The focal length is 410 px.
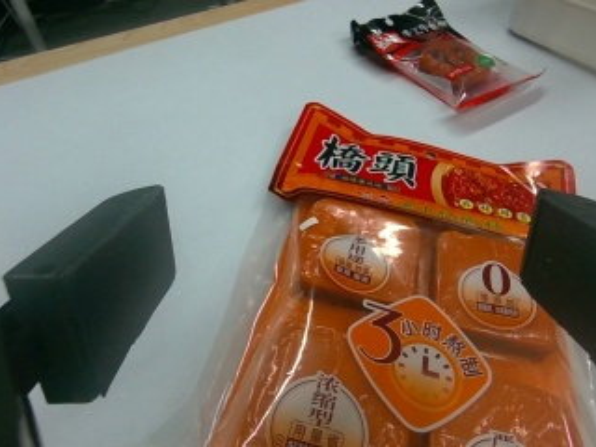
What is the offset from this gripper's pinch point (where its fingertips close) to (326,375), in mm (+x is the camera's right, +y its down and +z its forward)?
(-1, 61, 44)

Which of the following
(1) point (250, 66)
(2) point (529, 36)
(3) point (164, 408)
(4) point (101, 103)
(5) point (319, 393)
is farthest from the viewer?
(2) point (529, 36)

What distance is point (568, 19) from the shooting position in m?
0.349

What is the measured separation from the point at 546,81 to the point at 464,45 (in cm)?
8.3

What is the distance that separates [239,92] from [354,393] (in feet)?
0.824

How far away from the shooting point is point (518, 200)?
0.247 metres

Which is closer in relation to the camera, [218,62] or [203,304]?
[203,304]

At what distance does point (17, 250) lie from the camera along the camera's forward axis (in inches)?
8.66

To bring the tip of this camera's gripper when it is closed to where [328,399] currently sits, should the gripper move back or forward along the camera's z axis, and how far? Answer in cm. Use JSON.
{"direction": "forward", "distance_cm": 3.7}

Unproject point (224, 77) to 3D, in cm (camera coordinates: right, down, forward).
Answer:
(-6.0, -12.0, 33.6)

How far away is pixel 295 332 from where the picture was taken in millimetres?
166

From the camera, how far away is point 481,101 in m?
0.294

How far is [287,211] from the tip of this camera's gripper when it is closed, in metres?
0.136

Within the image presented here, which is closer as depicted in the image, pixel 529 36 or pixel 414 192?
pixel 414 192

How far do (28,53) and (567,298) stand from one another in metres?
1.944

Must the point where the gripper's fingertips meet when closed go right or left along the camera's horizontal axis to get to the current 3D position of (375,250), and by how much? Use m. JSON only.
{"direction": "right", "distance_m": 0.027}

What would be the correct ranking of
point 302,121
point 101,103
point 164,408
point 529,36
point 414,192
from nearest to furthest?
point 164,408, point 414,192, point 302,121, point 101,103, point 529,36

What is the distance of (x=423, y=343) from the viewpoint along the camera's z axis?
0.547 ft

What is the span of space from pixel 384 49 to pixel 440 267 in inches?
9.34

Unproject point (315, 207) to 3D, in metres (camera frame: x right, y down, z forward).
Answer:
(0.010, -0.009, 0.218)

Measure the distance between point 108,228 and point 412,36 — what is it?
37.7 cm

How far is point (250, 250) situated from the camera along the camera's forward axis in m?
0.223

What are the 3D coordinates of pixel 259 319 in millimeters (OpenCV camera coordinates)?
(-17, 42, 180)

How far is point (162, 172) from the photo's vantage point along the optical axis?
0.261m

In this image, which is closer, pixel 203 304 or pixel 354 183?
pixel 203 304

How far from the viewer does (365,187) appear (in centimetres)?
24.5

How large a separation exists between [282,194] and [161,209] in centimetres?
14.8
